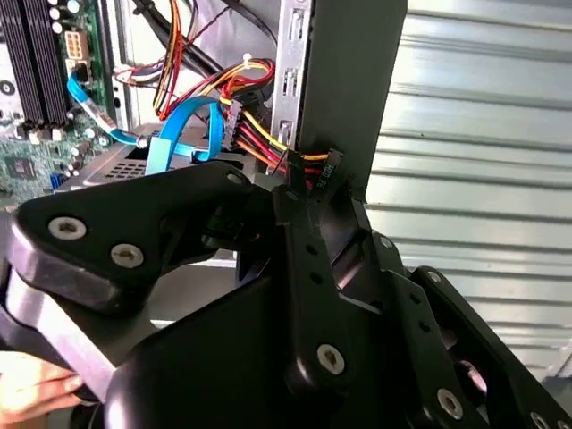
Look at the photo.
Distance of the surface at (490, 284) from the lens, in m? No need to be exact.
Approx. 0.43 m.
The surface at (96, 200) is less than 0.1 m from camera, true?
Yes.
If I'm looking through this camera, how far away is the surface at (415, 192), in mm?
Approx. 370 mm.
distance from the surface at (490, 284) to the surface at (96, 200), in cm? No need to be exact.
Approx. 47 cm.
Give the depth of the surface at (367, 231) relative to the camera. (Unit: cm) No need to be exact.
Approx. 13 cm.
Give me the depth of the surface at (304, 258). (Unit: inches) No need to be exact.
Approx. 4 in.
